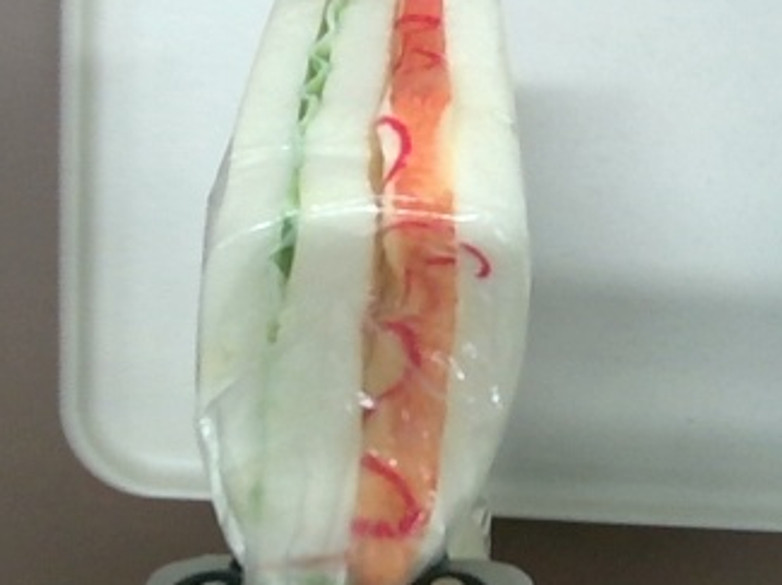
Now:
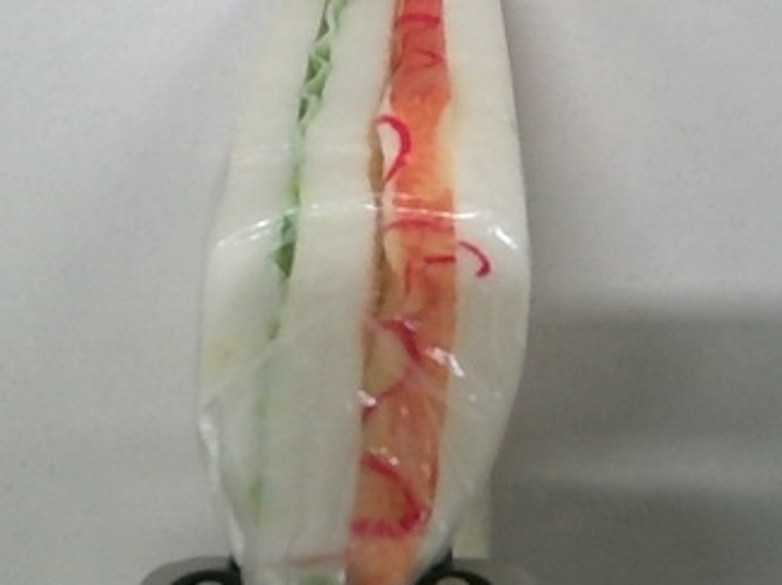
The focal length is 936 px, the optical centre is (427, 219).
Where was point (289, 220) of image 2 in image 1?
moved
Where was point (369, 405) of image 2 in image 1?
moved
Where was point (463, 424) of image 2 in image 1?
moved
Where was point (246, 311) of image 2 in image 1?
moved
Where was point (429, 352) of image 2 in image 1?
moved
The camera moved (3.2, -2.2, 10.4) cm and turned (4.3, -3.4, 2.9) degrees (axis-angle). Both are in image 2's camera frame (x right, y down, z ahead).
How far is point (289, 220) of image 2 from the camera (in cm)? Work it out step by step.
Same point in image 1: it moved, so can't triangulate
Depth ≈ 13.8 cm
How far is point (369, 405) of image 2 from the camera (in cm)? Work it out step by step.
Same point in image 1: it moved, so can't triangulate
Depth ≈ 12.3 cm
